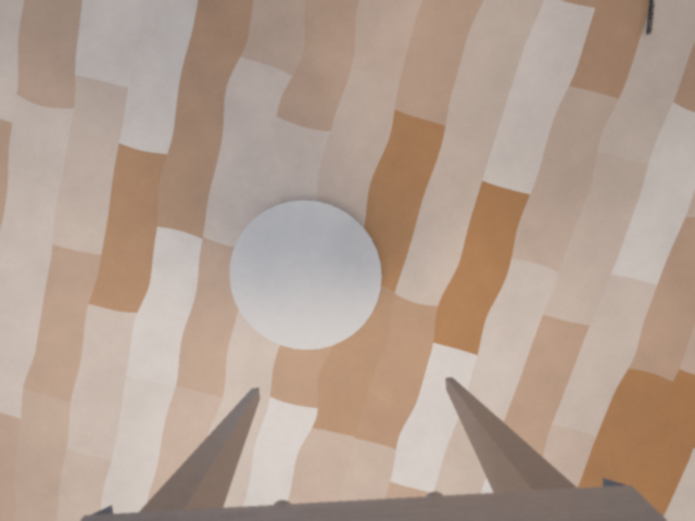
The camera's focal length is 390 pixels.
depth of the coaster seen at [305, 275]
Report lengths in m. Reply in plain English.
Relative to the camera, the coaster seen at [305, 275] sits at a depth of 0.257 meters.
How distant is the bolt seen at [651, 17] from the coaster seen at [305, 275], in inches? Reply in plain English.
Straight-line distance, the coaster seen at [305, 275] to the bolt seen at [651, 17]: 10.3 inches.
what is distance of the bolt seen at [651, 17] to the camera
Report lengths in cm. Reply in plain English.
The bolt seen at [651, 17] is at a depth of 23.0 centimeters.
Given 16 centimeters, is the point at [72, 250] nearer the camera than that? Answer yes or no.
No.
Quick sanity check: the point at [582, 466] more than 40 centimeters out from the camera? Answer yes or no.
No.
